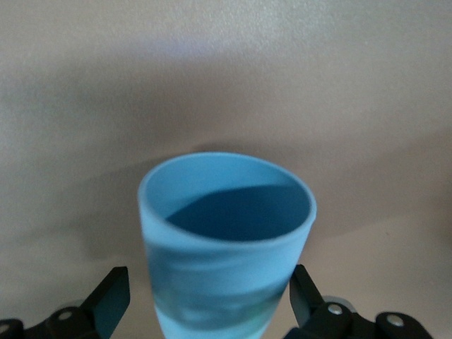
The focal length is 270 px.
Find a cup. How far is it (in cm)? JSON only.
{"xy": [228, 218], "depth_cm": 16.6}
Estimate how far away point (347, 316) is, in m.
0.10
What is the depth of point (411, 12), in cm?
13.0
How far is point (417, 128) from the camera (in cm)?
15.5
